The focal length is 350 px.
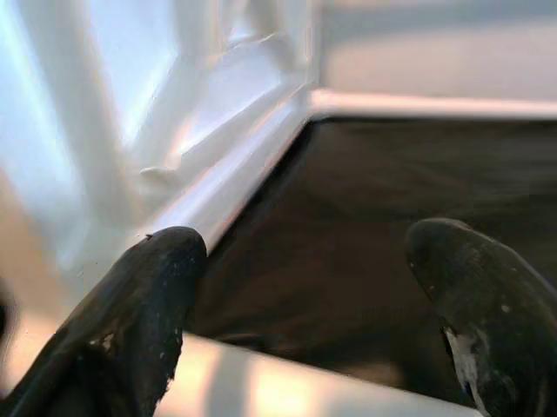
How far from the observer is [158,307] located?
0.070 m

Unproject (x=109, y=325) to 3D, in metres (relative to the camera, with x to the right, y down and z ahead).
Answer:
(-0.028, 0.020, 0.059)

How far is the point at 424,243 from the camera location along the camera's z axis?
90 mm

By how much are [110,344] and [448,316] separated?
69 mm

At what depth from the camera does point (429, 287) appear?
88mm

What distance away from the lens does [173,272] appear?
77 mm

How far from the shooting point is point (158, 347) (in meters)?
0.071

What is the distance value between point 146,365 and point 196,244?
0.034 m

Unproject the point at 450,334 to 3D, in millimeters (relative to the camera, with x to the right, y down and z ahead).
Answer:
(39, 29, 78)

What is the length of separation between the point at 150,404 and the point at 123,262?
1.14 inches

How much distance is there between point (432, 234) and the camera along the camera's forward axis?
8.7cm

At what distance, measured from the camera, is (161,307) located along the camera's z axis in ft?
0.233

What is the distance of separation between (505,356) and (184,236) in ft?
0.239

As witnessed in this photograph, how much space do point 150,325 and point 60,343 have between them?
0.048ft

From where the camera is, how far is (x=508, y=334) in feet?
0.205

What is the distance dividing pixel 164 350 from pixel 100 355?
0.061 feet

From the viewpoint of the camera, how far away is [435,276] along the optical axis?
0.084 meters

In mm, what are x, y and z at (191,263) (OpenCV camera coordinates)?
(-22, 15, 87)
